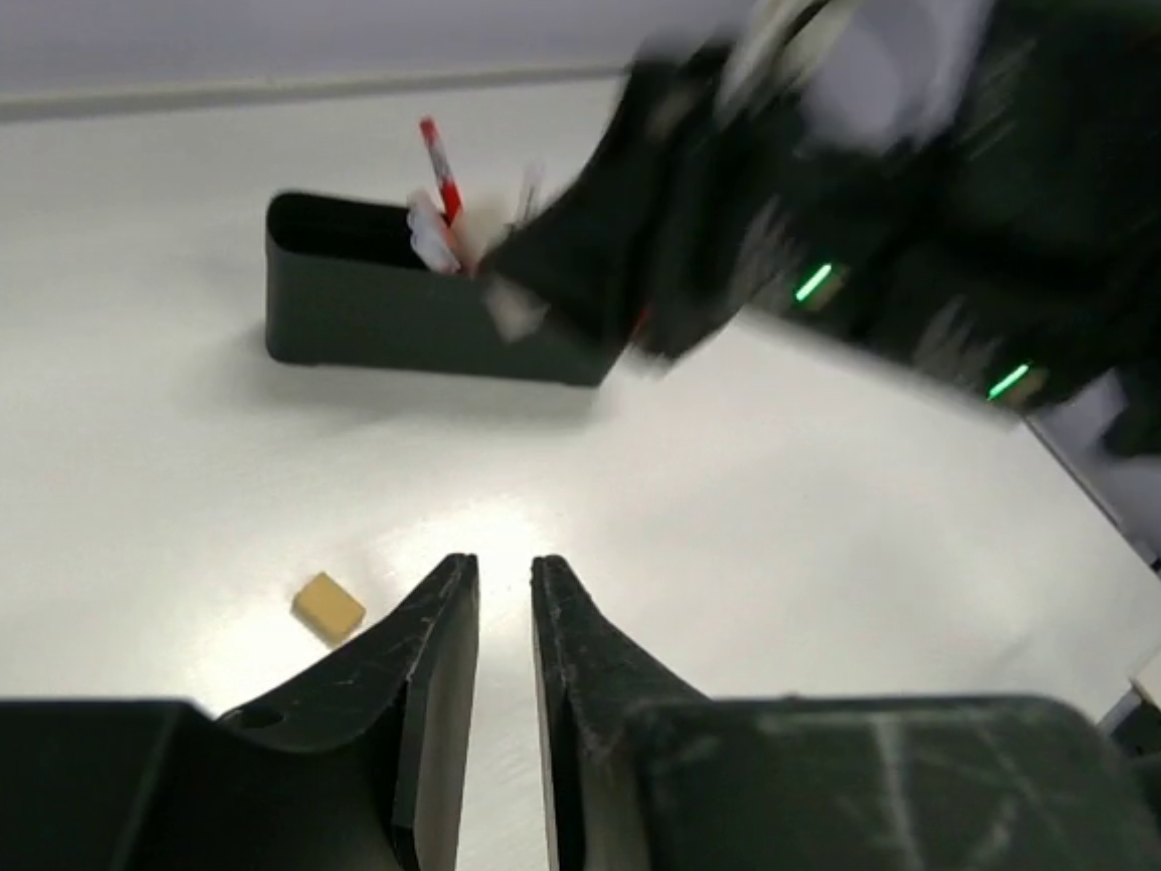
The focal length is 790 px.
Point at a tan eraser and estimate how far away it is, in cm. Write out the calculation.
Position in the image: (330, 606)
Edges: (310, 629), (345, 590)
Apparent size = √((345 - 310)² + (629 - 590)²) = 52 px
Real size ≈ 2.6 cm
Distance from the camera = focal length × real size / apparent size = 790 × 2.6 / 52 = 39.5 cm
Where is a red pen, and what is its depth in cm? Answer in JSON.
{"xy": [441, 169], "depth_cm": 43.9}
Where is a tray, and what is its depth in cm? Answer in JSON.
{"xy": [417, 312], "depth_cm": 45.8}
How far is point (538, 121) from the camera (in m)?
0.697
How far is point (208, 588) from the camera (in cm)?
40.6
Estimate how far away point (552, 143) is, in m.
0.689
